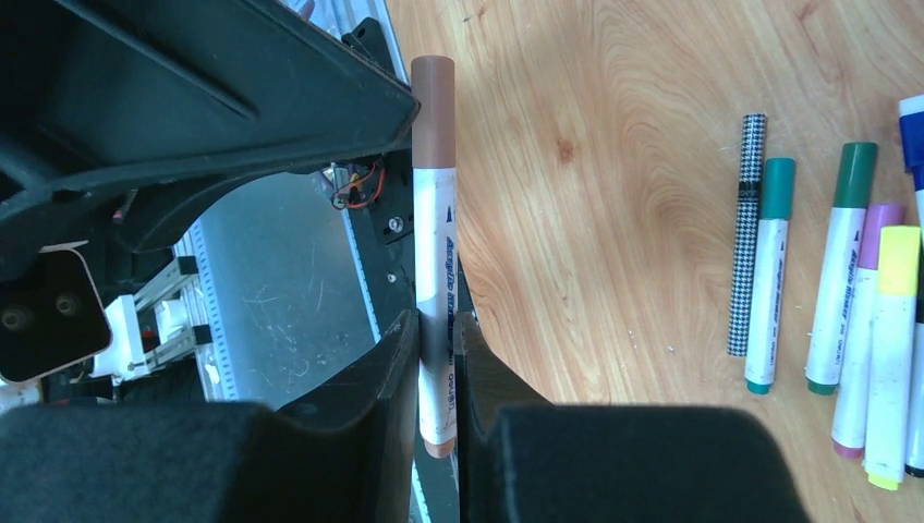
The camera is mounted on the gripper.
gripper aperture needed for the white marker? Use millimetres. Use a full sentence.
A gripper closing on the white marker needs an opening of about 13 millimetres.
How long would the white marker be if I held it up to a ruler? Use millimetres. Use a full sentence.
The longest measurement of the white marker is around 119 millimetres.
